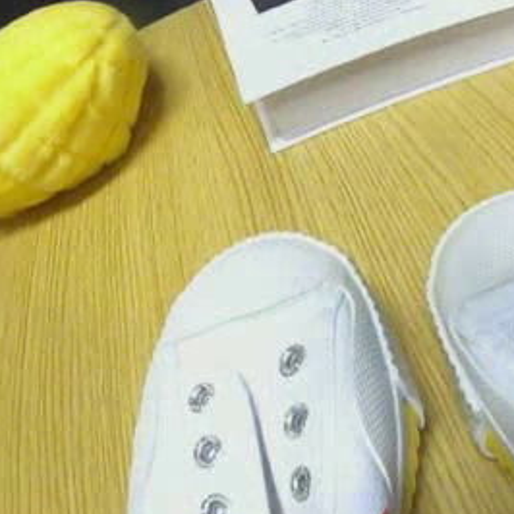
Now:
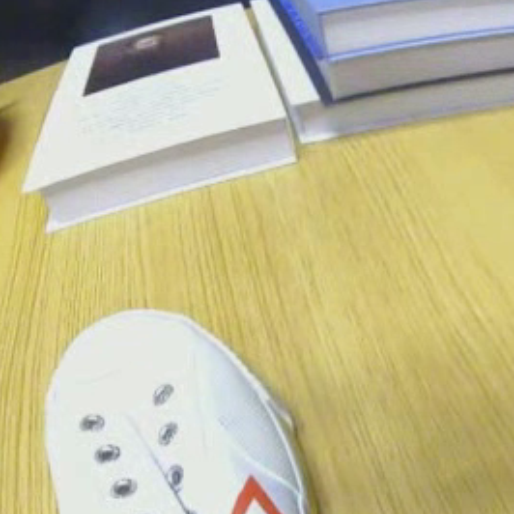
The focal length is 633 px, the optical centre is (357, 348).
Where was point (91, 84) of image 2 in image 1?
[260, 3]
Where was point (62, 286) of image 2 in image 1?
[330, 202]
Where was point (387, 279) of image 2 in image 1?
out of view
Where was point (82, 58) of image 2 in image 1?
out of view
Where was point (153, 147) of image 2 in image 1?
[399, 38]
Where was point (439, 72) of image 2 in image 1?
out of view
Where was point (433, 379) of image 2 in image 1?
out of view
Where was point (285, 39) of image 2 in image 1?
out of view
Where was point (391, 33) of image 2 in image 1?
out of view
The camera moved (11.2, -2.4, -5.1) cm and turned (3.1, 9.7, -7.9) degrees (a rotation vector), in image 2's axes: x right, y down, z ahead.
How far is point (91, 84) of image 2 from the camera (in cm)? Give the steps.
In image 1: (260, 3)
Lens distortion: too large to triangulate
Depth ≈ 42.2 cm
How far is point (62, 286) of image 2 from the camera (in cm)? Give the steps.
In image 1: (330, 202)
Lens distortion: too large to triangulate
Depth ≈ 31.7 cm
